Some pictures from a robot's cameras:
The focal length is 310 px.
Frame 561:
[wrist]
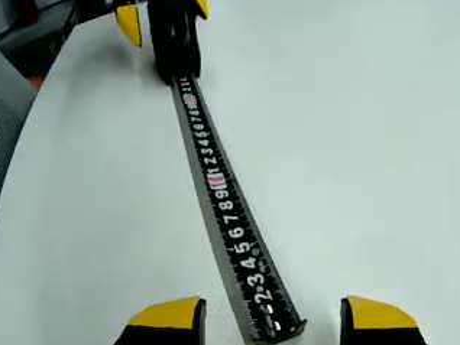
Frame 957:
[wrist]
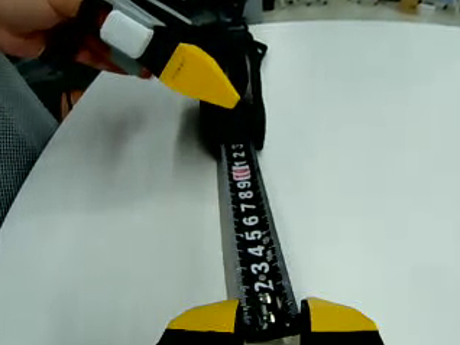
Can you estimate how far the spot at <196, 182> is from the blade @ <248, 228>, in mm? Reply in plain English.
Roughly 83 millimetres in a straight line.
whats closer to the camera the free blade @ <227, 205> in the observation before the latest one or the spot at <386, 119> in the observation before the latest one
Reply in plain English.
That would be the free blade @ <227, 205> in the observation before the latest one.
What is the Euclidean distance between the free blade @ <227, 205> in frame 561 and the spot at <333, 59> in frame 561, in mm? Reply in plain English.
The distance is about 209 millimetres.
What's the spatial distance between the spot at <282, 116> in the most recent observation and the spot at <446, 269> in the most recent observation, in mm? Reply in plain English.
Approximately 191 millimetres.
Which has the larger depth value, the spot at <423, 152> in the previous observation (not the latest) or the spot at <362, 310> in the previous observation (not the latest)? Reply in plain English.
The spot at <423, 152> in the previous observation (not the latest), it's more distant.
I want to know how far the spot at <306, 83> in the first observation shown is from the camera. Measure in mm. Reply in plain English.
The camera is 270 millimetres from the spot at <306, 83> in the first observation shown.
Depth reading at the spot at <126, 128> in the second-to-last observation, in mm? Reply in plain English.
Its depth is about 269 millimetres.
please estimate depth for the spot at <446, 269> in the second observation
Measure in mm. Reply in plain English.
That's 128 millimetres.
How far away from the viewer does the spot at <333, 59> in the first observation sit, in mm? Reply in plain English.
Maybe 294 millimetres.
